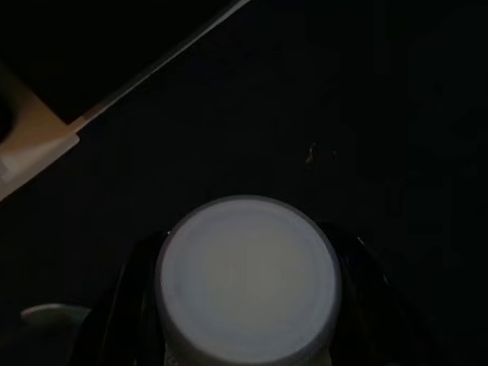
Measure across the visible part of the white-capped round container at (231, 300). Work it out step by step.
True span ≈ 3.1 cm
Opposite edges: (158, 305), (338, 294)
Span in the image = √((338 − 158)² + (305 − 294)²) = 180 px
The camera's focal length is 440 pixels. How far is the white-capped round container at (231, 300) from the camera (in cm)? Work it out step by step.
Distance = focal length × true span ÷ span in the image = 440 × 3.1 ÷ 180 = 7.6 cm
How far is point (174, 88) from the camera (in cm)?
68.1
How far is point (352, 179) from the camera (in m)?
0.646
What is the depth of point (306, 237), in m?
0.081
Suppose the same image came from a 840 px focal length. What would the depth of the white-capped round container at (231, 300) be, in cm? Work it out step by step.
Distance = focal length × true span ÷ span in the image = 840 × 3.1 ÷ 180 = 14.5 cm
